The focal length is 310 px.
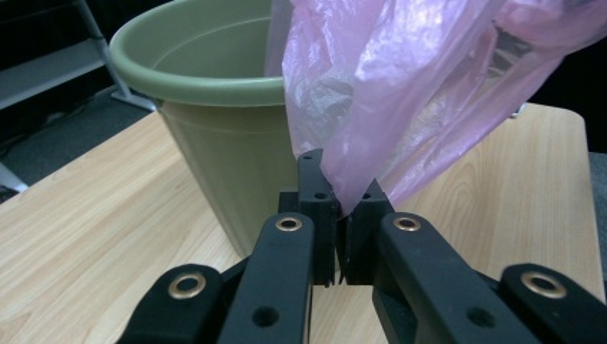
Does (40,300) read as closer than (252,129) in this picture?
No

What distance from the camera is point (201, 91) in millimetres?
131

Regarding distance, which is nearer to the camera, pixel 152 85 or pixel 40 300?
pixel 152 85

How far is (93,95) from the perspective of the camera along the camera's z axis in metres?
1.972

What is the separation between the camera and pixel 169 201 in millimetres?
358

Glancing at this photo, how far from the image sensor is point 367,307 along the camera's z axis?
252 mm

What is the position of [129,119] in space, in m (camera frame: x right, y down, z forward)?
(-0.999, -0.300, 1.785)

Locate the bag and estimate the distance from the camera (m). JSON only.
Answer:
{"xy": [400, 92], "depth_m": 0.083}

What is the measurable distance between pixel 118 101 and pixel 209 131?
2.169 m

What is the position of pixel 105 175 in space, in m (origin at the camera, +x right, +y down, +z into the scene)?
(-0.258, 0.005, 0.403)

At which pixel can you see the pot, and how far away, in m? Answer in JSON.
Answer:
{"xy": [208, 144], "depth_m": 0.170}

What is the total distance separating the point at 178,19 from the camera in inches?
9.80

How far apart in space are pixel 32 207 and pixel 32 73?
165.4 centimetres

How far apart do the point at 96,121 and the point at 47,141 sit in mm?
257

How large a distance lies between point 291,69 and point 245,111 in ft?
0.124

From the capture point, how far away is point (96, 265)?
0.299 metres

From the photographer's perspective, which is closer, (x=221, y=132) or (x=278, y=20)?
(x=221, y=132)

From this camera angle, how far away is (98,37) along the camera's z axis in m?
1.681

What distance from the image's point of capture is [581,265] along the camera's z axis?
10.47 inches
